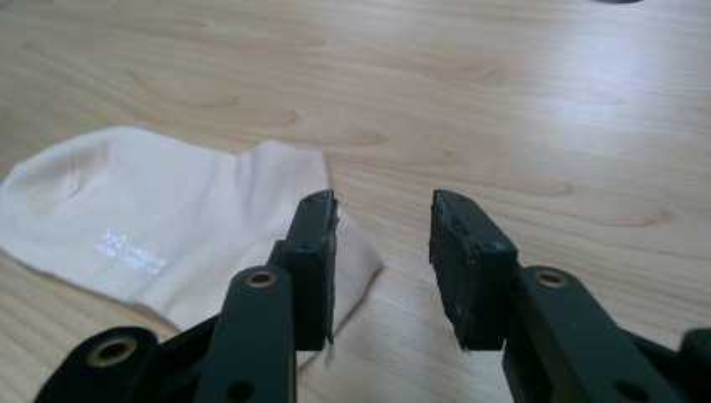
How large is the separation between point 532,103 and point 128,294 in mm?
201

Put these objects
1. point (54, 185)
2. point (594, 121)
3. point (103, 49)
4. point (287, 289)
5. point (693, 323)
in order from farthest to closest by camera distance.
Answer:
1. point (103, 49)
2. point (54, 185)
3. point (594, 121)
4. point (693, 323)
5. point (287, 289)

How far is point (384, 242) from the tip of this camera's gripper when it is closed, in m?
0.036

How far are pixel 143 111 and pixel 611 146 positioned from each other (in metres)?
0.247

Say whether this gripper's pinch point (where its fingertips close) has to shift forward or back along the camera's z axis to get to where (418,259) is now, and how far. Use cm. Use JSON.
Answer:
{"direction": "forward", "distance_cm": 2.9}

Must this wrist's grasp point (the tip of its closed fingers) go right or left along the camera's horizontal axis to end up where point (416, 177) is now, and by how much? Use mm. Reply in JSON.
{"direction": "right", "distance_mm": 19}

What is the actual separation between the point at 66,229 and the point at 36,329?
49mm

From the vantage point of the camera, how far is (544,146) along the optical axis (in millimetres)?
161

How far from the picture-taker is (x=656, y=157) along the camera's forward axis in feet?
0.492

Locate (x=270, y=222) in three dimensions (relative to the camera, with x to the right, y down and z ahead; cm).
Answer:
(-3.5, 0.9, 15.3)

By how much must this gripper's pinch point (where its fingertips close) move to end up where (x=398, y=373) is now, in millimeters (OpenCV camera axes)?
(6, 50, 8)

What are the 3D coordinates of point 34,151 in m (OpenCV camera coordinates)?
(-0.188, -0.029, 0.212)

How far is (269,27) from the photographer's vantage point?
0.248 metres

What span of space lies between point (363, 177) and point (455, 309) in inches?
3.51

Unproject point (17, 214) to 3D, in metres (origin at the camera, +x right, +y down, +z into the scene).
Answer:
(-0.174, 0.007, 0.186)

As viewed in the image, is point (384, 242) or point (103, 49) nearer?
point (384, 242)

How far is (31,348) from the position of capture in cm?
14.4

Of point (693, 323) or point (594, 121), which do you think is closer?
point (693, 323)

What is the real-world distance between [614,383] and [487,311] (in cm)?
3.0

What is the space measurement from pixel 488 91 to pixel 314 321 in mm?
155

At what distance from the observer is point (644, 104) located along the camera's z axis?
165 millimetres

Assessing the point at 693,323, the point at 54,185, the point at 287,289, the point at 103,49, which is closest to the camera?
the point at 287,289

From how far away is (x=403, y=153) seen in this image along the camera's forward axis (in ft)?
0.560

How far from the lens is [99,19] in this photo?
0.292m

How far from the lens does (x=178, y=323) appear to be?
0.139 meters

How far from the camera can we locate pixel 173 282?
140 millimetres

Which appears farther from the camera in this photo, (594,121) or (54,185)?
(54,185)
